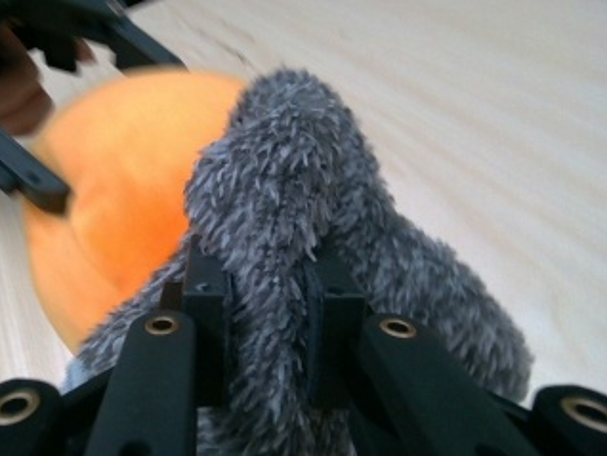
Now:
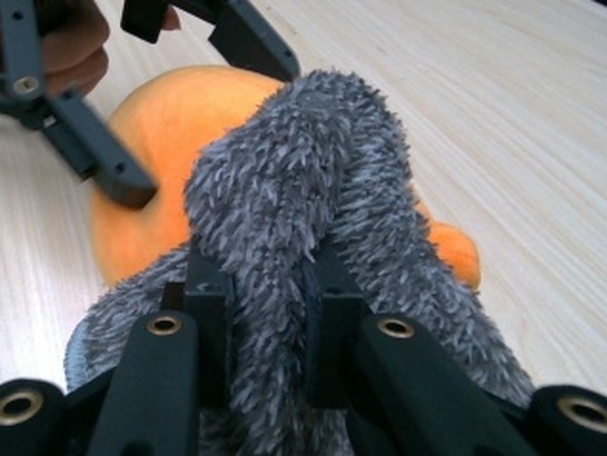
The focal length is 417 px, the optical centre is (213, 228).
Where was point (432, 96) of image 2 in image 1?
[407, 72]
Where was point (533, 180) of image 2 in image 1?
[536, 136]
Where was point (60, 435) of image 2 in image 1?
on the gripper
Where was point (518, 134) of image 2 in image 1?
[509, 91]
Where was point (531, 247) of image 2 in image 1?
[548, 210]
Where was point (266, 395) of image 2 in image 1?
moved
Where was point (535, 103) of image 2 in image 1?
[523, 55]
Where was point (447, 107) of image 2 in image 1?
[426, 80]
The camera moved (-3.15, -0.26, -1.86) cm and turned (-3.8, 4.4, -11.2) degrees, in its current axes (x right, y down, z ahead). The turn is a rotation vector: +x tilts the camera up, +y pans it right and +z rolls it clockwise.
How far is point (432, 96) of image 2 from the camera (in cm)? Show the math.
In image 1: (407, 72)
Lens distortion: small
Without the rotation = (407, 72) rotated by (3.8, -4.4, 11.2) degrees = (402, 84)
Disparity in x = 402 - 432 = -30 px
Pixels from centre = 402 - 213 = 189 px
Depth = (focal length × move right - pixels from centre × move ahead) / disparity = (417 × (-3.15) - 189 × (-1.86)) / (-30) = (-1313.55 - (-351.54)) / (-30) = -962.01 / (-30) = 32.1 cm
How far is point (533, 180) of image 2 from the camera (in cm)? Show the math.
In image 1: (536, 136)
Lens distortion: small
Without the rotation = (536, 136) rotated by (3.8, -4.4, 11.2) degrees = (504, 172)
Disparity in x = 504 - 533 = -29 px
Pixels from centre = 504 - 213 = 291 px
Depth = (focal length × move right - pixels from centre × move ahead) / disparity = (417 × (-3.15) - 291 × (-1.86)) / (-29) = (-1313.55 - (-541.26)) / (-29) = -772.29 / (-29) = 26.6 cm
